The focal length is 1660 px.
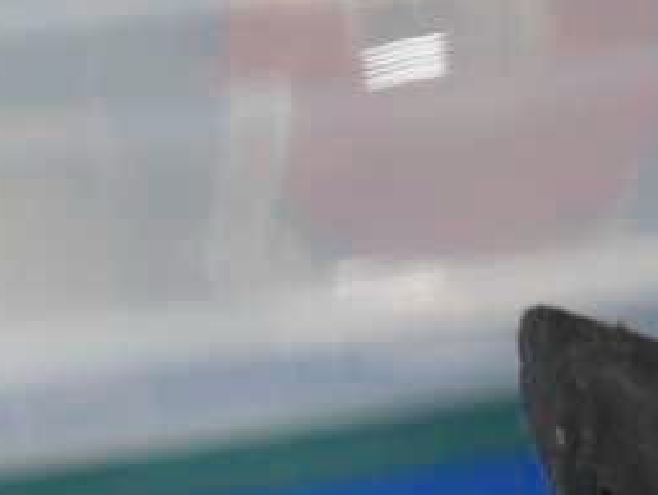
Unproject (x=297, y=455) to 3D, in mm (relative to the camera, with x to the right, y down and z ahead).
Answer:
(-6, 40, 317)

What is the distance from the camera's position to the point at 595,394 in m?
0.13

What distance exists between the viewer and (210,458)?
315 mm

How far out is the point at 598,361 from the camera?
0.439 feet

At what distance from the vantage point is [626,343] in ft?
0.45

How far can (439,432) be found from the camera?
0.32 meters

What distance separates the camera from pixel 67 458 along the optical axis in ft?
1.02

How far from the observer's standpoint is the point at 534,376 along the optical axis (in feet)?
0.51

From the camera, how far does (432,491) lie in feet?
1.04
